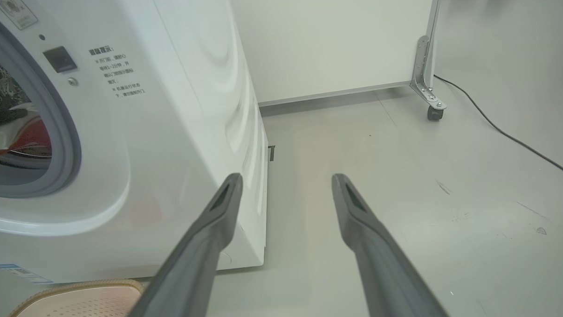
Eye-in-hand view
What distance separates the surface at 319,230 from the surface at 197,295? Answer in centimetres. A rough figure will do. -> 49 centimetres
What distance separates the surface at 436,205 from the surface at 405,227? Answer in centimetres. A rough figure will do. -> 10 centimetres
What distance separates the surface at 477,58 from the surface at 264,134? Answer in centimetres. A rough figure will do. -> 107 centimetres
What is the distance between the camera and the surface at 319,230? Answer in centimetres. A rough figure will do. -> 52 centimetres
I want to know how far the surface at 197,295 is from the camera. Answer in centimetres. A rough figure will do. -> 6 centimetres
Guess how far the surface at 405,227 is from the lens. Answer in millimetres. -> 501 millimetres
